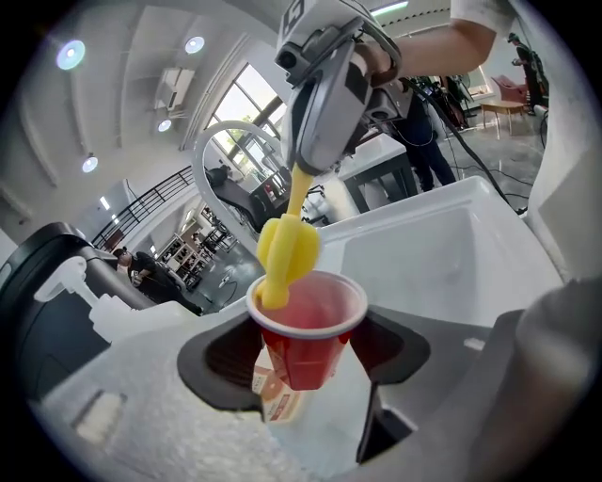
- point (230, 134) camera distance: 4.04 m
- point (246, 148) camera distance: 4.32 m
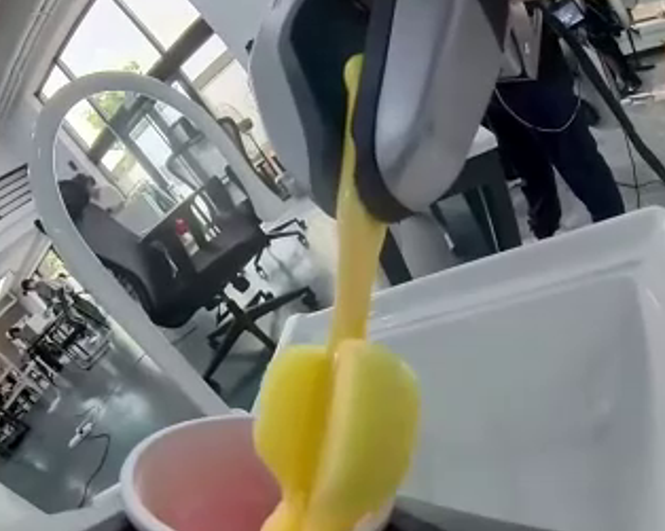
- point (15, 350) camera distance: 3.22 m
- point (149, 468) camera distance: 0.06 m
